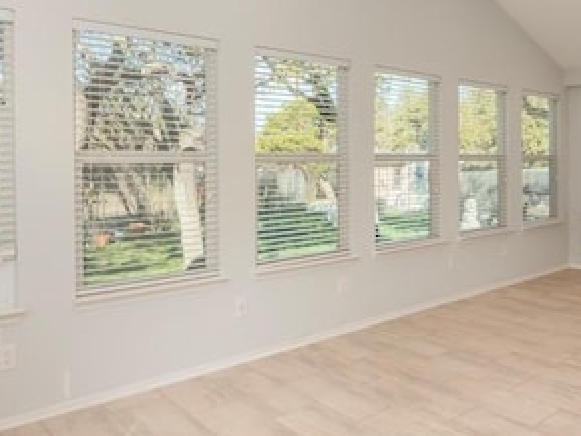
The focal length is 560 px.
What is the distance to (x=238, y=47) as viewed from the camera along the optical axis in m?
3.73

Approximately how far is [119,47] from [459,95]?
3396mm

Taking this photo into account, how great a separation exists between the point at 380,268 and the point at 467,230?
1358 millimetres

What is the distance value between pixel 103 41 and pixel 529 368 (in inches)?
133

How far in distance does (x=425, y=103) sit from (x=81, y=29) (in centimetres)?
314

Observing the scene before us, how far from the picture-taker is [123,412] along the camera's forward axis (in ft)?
10.6

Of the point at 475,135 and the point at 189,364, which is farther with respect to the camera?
the point at 475,135

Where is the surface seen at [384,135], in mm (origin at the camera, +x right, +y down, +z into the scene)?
(824, -723, 4773)

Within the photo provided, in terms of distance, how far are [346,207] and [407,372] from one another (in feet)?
4.57

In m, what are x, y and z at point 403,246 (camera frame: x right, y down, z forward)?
(1.00, 0.23, 4.96)

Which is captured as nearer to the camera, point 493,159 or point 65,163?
point 65,163

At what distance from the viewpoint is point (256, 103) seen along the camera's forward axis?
12.7 ft

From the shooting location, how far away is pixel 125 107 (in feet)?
11.0

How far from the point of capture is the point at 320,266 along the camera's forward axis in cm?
435

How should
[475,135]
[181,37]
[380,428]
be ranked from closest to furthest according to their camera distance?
[380,428] → [181,37] → [475,135]

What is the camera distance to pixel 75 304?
10.6 ft

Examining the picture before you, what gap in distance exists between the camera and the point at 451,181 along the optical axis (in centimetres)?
528

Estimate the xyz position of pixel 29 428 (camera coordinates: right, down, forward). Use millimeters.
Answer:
(-1343, 1077, 3065)

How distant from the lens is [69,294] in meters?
3.20

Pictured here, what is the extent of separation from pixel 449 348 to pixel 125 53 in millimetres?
3012

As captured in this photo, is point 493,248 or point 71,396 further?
point 493,248

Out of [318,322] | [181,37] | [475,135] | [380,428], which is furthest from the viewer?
[475,135]

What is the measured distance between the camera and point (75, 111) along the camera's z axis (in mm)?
3130
